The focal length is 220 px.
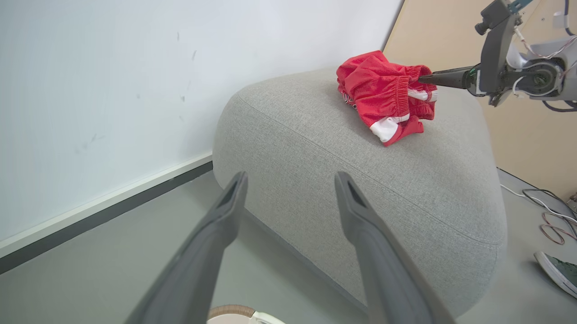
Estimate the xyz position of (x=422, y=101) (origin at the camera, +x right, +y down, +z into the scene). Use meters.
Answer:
(0.234, -0.126, 0.376)

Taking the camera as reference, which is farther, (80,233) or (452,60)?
(452,60)

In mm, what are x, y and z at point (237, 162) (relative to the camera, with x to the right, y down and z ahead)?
(-101, -20, 425)

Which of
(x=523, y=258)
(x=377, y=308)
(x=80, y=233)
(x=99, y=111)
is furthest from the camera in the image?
(x=523, y=258)

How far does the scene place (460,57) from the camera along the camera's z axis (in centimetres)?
107.6

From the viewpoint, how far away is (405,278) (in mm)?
66

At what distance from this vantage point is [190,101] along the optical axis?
1.641 feet

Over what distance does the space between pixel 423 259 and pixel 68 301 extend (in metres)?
0.589

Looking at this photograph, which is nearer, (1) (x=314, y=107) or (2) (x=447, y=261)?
(2) (x=447, y=261)

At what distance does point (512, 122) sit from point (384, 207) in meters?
1.322

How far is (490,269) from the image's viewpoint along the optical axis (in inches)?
11.05

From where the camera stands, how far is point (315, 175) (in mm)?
349

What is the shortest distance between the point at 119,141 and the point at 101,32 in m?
0.195

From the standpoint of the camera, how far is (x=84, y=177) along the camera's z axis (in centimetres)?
40.0

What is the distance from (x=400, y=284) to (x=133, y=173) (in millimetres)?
570

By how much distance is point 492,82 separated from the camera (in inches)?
11.04

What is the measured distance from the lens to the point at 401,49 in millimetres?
1219
